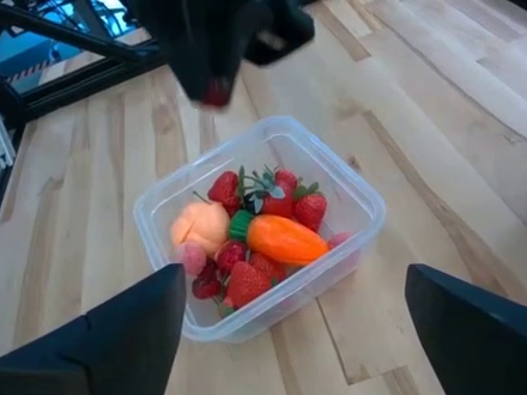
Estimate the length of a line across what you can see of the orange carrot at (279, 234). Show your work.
Physical size ≈ 3.6 cm
Endpoints: (271, 258), (285, 218)
Size in the image = √((285 − 271)² + (258 − 218)²) = 42 px
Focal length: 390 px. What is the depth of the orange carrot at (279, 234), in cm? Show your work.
Distance = focal length × physical size ÷ size in the image = 390 × 3.6 ÷ 42 = 33.4 cm
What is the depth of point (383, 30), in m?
0.527
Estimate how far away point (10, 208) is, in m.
0.516
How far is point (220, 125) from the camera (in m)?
0.501
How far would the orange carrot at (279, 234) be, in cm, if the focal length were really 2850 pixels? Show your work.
Distance = focal length × physical size ÷ size in the image = 2850 × 3.6 ÷ 42 = 244.3 cm
